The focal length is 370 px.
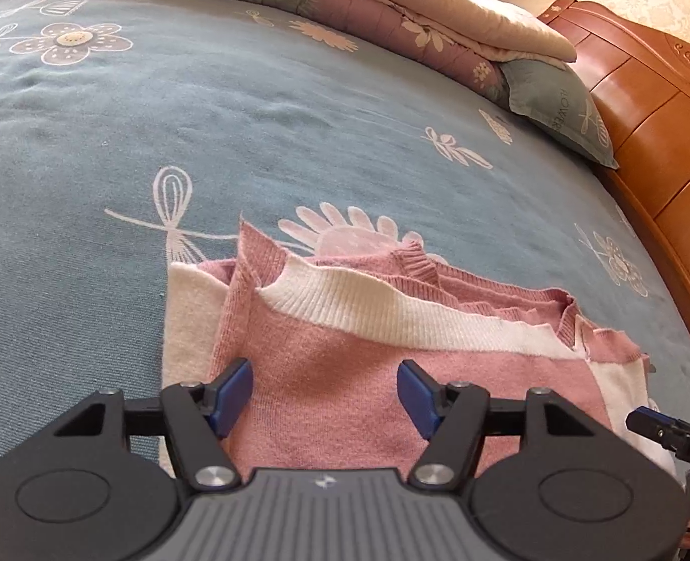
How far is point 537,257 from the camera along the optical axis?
1.304 ft

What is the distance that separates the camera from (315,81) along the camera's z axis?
44.7 cm

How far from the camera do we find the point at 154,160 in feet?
0.782

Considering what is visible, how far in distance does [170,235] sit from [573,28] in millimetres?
1763

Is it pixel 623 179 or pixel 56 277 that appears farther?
pixel 623 179

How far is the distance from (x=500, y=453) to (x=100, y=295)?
9.13 inches

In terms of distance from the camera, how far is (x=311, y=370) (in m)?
0.175

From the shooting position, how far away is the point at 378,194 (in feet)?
1.115

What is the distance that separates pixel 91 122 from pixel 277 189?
17.2cm

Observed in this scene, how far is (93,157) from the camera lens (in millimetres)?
215

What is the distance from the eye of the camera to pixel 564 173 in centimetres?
73.9

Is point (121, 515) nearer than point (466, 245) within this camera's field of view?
Yes

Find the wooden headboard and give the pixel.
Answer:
(655,105)

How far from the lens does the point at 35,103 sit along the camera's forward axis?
0.219m

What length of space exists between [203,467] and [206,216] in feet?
0.639

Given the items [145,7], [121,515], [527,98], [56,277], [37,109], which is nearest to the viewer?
[121,515]

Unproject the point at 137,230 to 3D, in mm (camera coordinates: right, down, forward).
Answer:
(-125, -30, 199)

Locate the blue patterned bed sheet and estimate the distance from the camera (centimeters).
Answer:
[78, 166], 20.5 centimeters

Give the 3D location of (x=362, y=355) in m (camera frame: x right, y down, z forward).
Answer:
(0.009, 0.040, 0.195)
